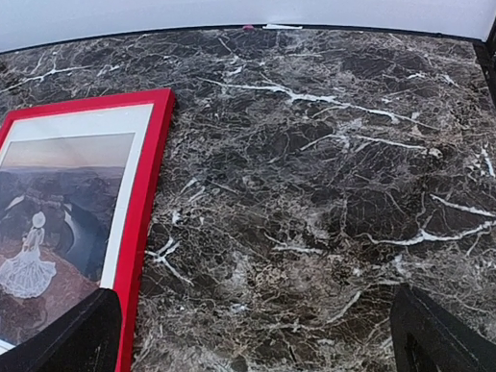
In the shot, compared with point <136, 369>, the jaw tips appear higher.
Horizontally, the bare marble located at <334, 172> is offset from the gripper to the right.
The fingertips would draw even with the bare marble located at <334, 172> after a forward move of 24.1 centimetres.
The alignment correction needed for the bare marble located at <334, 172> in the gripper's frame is 8.6 centimetres right and 9.2 centimetres down.
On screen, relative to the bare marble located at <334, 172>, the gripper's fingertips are lower.
